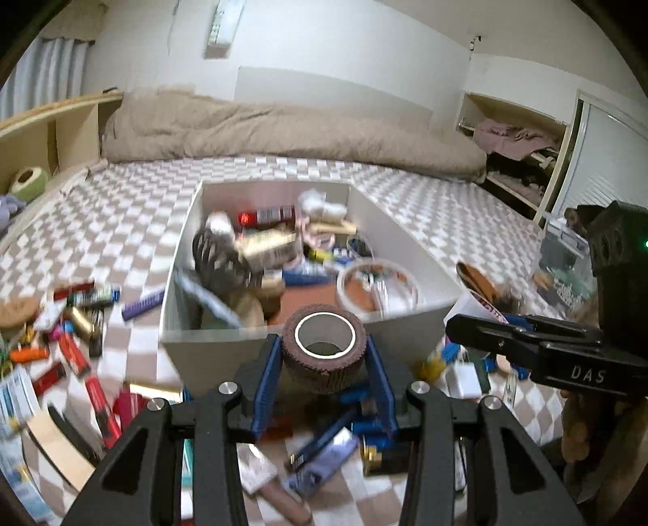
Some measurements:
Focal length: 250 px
Is the surface at (271, 162) at a shallower depth than the surface at (250, 421)? Reply YES or NO. NO
Is the surface at (156, 98) at a shallower depth than the surface at (292, 327)? Reply YES or NO. NO
Is the surface at (246, 144) at a shallower depth than the surface at (528, 215)? Reply YES or NO. YES
Estimate how far from the lens the surface at (349, 172) is. 88.3 centimetres
how far is the surface at (271, 162) from the surface at (292, 327) in real life 86.2 centimetres
